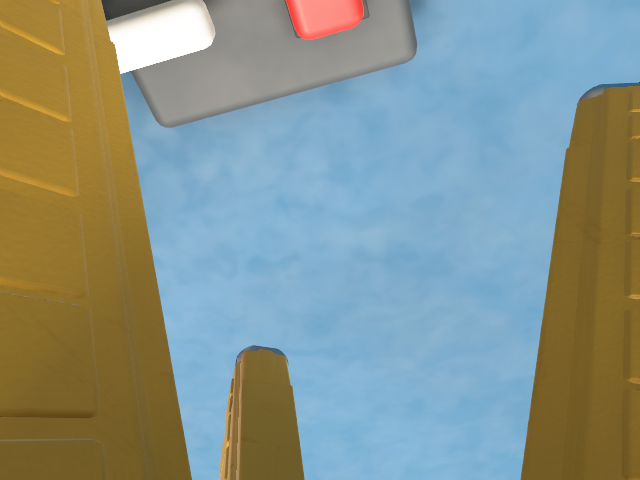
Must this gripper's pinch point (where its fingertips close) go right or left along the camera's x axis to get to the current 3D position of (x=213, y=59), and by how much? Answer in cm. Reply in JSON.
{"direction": "left", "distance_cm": 5.3}

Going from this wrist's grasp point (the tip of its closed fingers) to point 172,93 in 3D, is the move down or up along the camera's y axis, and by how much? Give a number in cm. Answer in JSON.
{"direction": "up", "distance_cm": 6.4}

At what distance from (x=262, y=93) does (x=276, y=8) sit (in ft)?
0.148

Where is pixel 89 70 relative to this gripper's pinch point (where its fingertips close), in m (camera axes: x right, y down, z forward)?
(-0.031, -0.010, -0.054)

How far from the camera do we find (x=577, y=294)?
81 millimetres

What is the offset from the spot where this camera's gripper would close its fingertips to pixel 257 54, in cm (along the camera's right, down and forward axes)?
(-3.0, -8.1, 15.7)

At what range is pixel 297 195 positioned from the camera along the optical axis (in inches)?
16.32

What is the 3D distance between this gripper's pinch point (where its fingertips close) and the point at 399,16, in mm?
180

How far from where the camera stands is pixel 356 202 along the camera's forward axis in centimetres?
42.0

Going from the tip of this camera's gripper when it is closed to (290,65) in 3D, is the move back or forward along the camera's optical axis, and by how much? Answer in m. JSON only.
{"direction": "forward", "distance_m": 0.161}

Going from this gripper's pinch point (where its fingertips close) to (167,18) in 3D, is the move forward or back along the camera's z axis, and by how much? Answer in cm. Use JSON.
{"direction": "forward", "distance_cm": 10.9}

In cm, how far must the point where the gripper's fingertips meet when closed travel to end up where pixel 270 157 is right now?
26.5

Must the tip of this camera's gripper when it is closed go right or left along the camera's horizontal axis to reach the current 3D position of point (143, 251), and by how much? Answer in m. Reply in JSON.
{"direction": "left", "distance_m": 0.020}

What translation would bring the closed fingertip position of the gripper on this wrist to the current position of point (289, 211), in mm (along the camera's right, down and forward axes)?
(-21, -7, 289)

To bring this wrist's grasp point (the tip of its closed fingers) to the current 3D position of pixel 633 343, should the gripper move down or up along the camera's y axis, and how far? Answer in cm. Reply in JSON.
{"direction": "down", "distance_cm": 2.7}

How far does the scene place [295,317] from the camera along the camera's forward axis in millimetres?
496

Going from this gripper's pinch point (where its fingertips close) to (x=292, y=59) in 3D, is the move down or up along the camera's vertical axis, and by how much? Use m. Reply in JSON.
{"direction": "up", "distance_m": 0.079}

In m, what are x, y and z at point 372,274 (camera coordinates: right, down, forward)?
(0.043, 0.028, 0.465)

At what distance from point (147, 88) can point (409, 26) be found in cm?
14.1

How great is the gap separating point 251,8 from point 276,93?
0.150 feet
